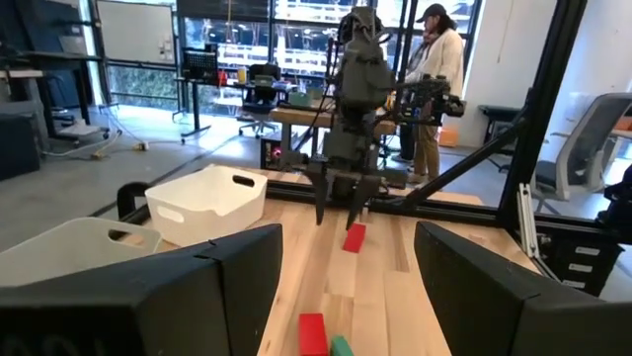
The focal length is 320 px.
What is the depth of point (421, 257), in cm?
10.1
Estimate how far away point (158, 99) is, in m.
4.48
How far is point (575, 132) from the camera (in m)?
2.05
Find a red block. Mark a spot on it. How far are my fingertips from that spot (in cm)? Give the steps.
Where the fingertips would meet: pixel (348, 237), depth ≈ 11.0 cm
Red block: pixel (312, 337), depth ≈ 36.5 cm
Forward = object depth - fingertip depth = 36.5 - 11.0 = 25.5 cm
Right of the fingertips ≈ -1.8 cm
Down from the fingertips ≈ 16.0 cm
Straight-line distance = √(forward² + right² + down²) = √(25.5² + (-1.8)² + 16.0²) = 30.2 cm
